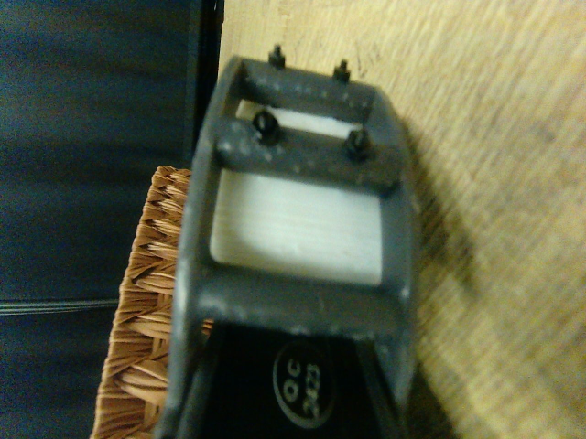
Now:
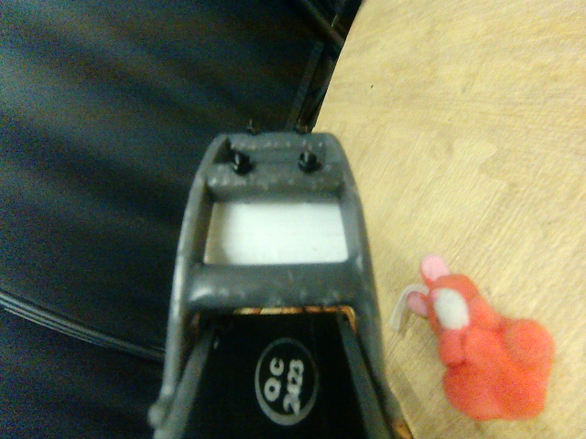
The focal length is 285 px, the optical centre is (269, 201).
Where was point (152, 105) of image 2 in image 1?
[38, 44]
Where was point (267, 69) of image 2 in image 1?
out of view
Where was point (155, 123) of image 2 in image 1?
[48, 63]
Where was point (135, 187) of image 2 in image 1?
[55, 135]
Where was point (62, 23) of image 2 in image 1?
out of view
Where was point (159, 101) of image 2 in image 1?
[44, 39]
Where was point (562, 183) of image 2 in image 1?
[298, 17]
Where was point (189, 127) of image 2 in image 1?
[86, 60]
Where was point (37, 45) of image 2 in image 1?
out of view
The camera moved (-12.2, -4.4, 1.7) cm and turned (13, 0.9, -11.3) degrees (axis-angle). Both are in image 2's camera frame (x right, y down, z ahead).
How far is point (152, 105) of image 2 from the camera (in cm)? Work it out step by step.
Match in image 1: (38, 44)
Lens distortion: too large to triangulate
Estimated depth ≈ 47.1 cm
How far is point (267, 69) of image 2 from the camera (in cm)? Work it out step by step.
Match in image 1: out of view, so can't triangulate
Estimated depth ≈ 50.5 cm
